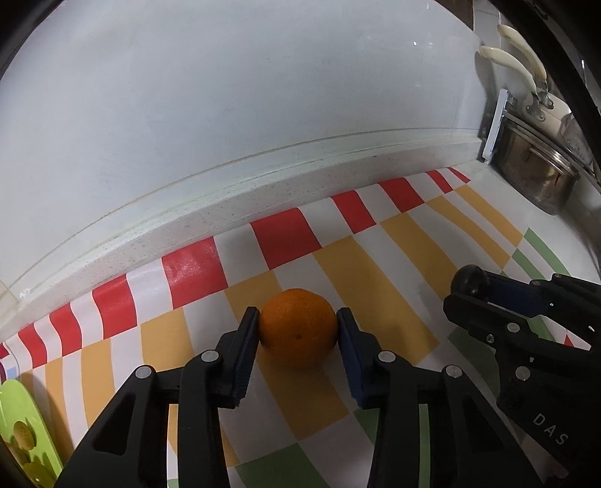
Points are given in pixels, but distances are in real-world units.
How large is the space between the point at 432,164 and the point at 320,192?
0.18 m

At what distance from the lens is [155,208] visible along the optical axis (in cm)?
14.0

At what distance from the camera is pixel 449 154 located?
0.26 m

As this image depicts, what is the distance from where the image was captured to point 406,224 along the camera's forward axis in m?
0.19

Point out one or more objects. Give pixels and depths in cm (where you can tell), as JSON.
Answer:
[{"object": "white backsplash ledge", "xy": [263, 188], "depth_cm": 16.5}, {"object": "metal pot", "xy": [537, 165]}, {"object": "orange", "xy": [299, 327], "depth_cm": 9.9}, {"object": "dark fruit", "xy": [470, 280], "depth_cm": 10.3}, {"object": "striped cloth", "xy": [406, 233], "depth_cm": 18.6}, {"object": "green plate", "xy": [18, 400]}]

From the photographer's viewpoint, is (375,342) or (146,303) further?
(146,303)

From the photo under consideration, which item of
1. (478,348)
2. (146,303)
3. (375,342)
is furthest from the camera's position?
(146,303)

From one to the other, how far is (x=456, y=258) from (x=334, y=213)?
4.57 inches

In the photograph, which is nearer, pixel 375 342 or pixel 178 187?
pixel 375 342

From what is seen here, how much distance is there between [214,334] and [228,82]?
0.526 feet

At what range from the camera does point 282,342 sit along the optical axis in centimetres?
9.9

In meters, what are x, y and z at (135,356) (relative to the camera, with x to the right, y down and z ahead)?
(-0.110, 0.069, 0.117)

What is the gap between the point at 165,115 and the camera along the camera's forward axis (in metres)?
0.10

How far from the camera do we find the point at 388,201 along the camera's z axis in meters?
0.21

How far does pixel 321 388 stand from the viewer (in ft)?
0.36

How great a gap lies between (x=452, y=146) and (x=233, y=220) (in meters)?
0.32

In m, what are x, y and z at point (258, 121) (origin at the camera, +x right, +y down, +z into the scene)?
(-0.028, -0.094, 0.142)

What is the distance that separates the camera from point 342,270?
0.16m
